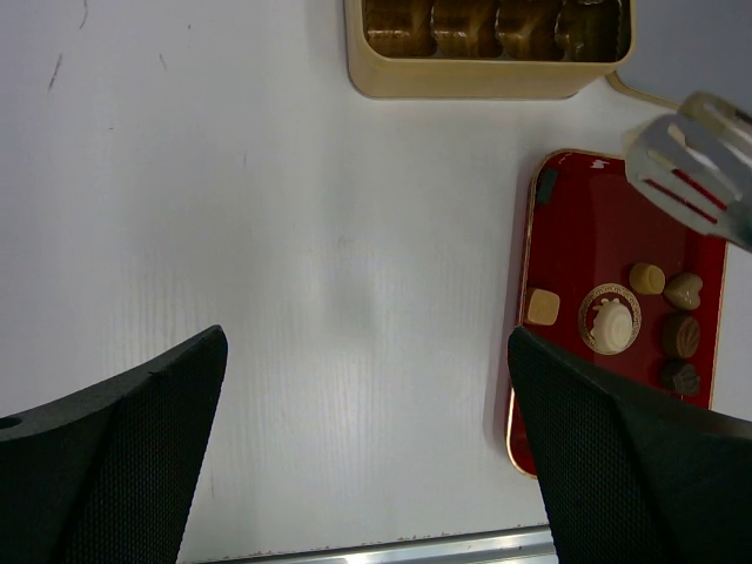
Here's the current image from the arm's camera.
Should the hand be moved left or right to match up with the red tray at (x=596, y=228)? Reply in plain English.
The side of the gripper that the red tray at (x=596, y=228) is on is the right.
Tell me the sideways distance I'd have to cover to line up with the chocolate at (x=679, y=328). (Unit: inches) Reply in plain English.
The TCP must translate sideways to align with the chocolate at (x=679, y=328), by 9 in to the right.
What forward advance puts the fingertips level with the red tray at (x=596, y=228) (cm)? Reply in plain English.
In the gripper's forward direction, the gap from the tips to the red tray at (x=596, y=228) measures 17 cm.
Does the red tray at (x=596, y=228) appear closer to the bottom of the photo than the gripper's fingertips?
No.
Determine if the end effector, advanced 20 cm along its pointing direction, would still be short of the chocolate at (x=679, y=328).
No.
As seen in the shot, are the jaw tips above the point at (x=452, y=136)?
No.
